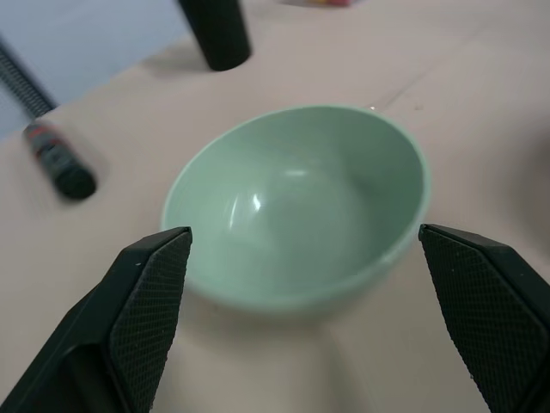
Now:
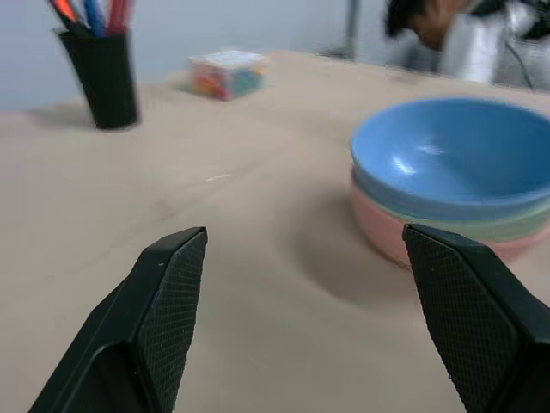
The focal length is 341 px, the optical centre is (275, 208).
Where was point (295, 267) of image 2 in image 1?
hidden
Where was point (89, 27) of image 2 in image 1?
out of view
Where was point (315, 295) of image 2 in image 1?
hidden
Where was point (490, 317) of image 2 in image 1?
on the gripper
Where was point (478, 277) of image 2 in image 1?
on the gripper
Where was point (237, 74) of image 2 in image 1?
out of view
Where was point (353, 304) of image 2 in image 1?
out of view
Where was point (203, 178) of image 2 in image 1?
hidden
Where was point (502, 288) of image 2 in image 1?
on the gripper
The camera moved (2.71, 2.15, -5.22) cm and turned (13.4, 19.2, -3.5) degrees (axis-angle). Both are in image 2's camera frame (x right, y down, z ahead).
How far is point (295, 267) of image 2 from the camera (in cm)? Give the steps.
Same point in image 1: hidden, so can't triangulate
Estimated depth ≈ 24.9 cm
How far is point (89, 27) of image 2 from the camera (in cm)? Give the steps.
Same point in image 1: out of view, so can't triangulate
Estimated depth ≈ 40.5 cm
